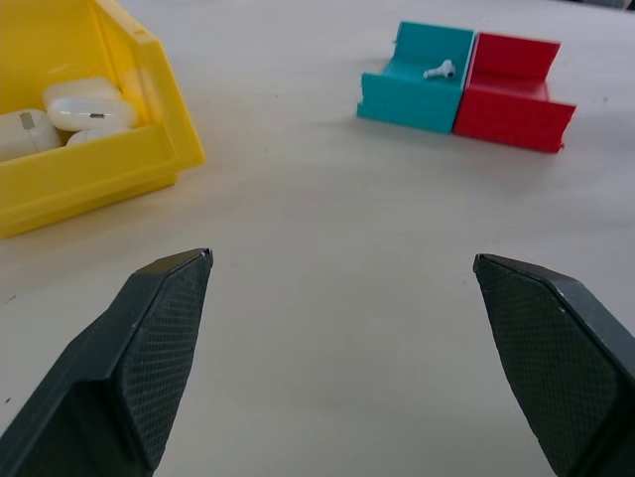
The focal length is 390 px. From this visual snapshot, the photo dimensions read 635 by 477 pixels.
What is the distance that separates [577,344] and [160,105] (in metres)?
0.203

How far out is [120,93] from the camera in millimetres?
261

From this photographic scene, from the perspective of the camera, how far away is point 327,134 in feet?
0.910

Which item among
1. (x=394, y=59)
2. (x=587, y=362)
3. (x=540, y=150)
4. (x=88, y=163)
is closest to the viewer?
(x=587, y=362)

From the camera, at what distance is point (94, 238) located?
19.7 cm

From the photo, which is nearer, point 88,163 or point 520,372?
point 520,372

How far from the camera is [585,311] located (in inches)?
2.63

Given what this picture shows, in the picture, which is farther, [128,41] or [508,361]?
[128,41]

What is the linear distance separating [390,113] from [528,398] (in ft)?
0.824

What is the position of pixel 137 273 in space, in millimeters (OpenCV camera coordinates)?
(-36, 7, 78)

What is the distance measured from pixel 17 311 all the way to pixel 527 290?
0.635ft

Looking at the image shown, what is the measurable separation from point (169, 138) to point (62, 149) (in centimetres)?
4.9

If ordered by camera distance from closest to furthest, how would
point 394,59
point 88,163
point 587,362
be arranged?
1. point 587,362
2. point 88,163
3. point 394,59

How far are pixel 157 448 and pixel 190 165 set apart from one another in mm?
169

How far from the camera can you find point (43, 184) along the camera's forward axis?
181 mm

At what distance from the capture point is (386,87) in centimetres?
28.5

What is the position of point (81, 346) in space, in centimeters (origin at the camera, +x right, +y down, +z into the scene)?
(-3.7, 1.7, 6.2)

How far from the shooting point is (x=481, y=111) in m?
0.271

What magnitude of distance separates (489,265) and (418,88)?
0.217 metres

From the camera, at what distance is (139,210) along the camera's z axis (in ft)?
0.697

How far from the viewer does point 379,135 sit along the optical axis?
0.275m

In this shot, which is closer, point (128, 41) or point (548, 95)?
point (128, 41)

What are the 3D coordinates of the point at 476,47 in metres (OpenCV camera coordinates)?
(0.147, -0.177, 0.352)
